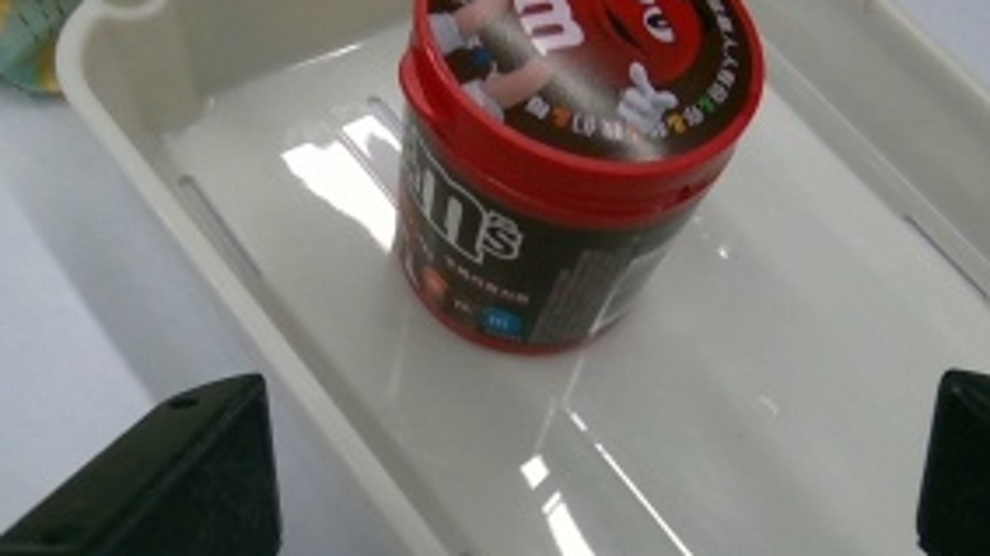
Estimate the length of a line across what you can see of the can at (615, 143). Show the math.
Real size ≈ 6.0 cm
Endpoints: (402, 139), (731, 146)
Size in pixels = √((731 − 402)² + (146 − 139)²) = 329 px
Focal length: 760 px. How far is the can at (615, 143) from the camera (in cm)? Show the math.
Depth = focal length × real size ÷ size in pixels = 760 × 6.0 ÷ 329 = 13.9 cm
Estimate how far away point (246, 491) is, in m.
0.08
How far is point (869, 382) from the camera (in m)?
0.21
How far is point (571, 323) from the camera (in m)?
0.17
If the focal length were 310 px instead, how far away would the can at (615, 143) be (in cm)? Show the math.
Depth = focal length × real size ÷ size in pixels = 310 × 6.0 ÷ 329 = 5.7 cm
